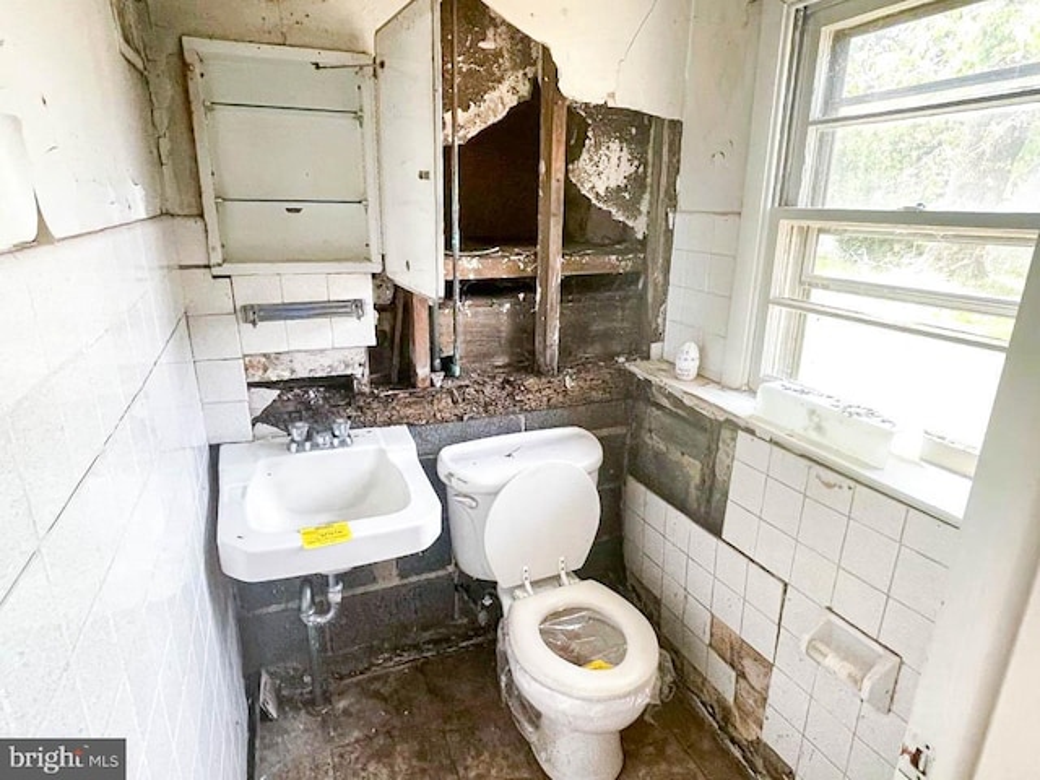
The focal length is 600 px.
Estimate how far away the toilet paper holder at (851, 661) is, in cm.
131.0
